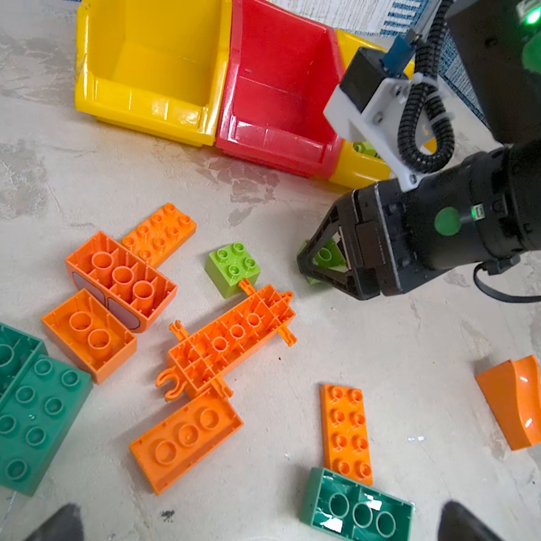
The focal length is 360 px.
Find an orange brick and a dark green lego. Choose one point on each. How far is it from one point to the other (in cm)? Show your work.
Orange brick: at (346, 442), depth ≈ 25.0 cm
Dark green lego: at (346, 509), depth ≈ 21.8 cm
Gap across the image ≈ 2.8 cm
Depth gap = 25.0 − 21.8 = 3.2 cm
Total distance = √(gap across the image² + depth gap²) = √(2.8² + 3.2²) = 4.3 cm
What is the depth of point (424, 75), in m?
0.201
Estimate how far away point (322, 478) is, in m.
0.219
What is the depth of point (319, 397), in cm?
27.5
